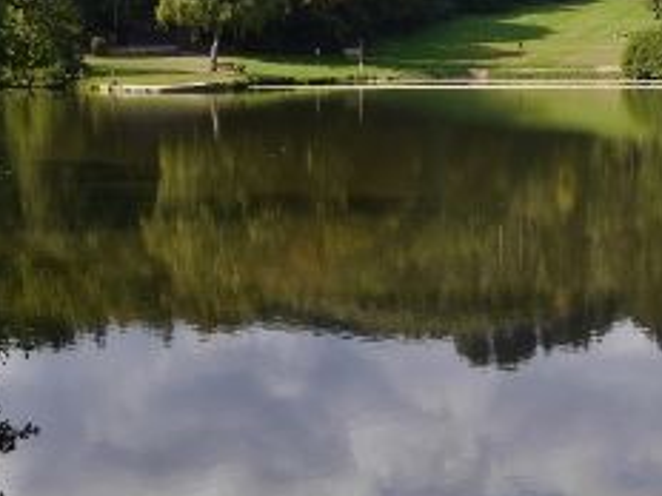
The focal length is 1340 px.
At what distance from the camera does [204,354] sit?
2411 cm

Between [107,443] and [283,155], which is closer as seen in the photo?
[107,443]

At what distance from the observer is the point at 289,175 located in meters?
45.9

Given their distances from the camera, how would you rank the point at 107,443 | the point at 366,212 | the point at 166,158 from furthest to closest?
1. the point at 166,158
2. the point at 366,212
3. the point at 107,443

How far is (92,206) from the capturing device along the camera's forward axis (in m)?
39.7

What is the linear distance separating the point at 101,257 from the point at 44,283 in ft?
9.19

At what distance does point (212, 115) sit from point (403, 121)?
1030 cm

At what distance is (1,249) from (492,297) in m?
12.4

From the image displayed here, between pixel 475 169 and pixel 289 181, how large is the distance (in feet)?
22.7

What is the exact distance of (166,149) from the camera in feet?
177

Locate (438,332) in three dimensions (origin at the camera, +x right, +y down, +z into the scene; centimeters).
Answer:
(206, 160, 2572)

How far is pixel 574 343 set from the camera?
972 inches

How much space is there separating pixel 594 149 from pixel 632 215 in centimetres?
1607

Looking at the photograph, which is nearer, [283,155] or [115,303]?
[115,303]

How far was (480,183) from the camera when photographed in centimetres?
4340

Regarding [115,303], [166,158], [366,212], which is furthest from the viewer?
[166,158]

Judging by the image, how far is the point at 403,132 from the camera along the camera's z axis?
6072cm

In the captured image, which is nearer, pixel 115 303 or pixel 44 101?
pixel 115 303

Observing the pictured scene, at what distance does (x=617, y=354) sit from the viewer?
2379cm

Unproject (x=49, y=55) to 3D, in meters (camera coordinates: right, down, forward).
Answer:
(-4.11, -2.86, 20.26)

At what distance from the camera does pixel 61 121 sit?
2635 inches

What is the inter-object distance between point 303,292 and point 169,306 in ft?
9.56

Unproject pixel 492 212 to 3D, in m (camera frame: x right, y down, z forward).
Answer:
(4.61, -1.02, 38.07)
